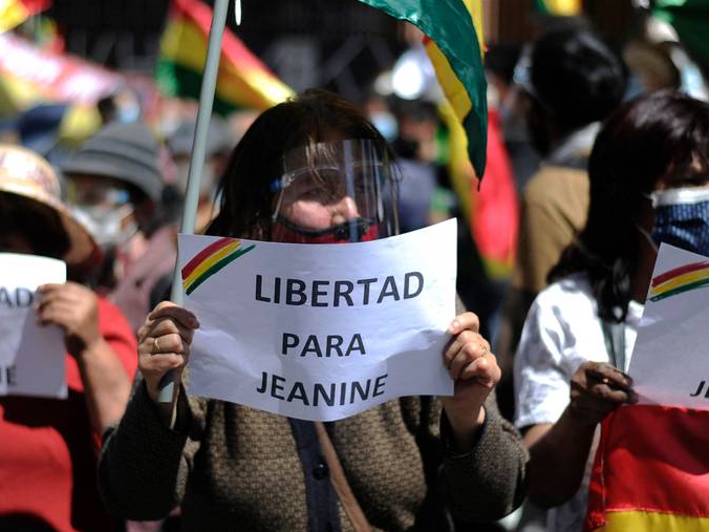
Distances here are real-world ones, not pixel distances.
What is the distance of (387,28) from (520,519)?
1559 cm

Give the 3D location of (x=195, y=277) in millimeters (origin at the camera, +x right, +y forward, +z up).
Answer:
(-275, 2666, -20)

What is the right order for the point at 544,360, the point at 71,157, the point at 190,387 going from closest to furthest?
the point at 190,387
the point at 544,360
the point at 71,157

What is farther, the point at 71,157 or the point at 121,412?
the point at 71,157

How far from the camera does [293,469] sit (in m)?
2.90

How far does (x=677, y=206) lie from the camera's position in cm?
318

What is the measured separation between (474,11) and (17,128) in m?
7.28

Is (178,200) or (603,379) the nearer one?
(603,379)

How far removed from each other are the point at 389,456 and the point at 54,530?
963mm

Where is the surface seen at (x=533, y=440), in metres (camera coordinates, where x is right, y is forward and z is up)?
(0.37, 3.19, -0.36)

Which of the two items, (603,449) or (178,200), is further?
(178,200)

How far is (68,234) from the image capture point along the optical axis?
3929 millimetres

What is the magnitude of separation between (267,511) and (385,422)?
288 mm

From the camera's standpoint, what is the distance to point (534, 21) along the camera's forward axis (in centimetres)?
759

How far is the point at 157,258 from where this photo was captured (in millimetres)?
5032

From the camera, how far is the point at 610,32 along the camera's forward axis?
1830 centimetres

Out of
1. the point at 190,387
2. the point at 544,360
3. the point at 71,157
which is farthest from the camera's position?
the point at 71,157

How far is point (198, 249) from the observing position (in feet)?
8.67

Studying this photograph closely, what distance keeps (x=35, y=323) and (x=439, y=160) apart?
6.57 meters

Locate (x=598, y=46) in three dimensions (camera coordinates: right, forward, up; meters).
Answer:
(0.76, 4.81, 0.68)

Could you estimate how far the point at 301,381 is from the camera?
270 cm

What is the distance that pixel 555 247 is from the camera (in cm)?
453

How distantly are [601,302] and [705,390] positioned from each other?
423 millimetres
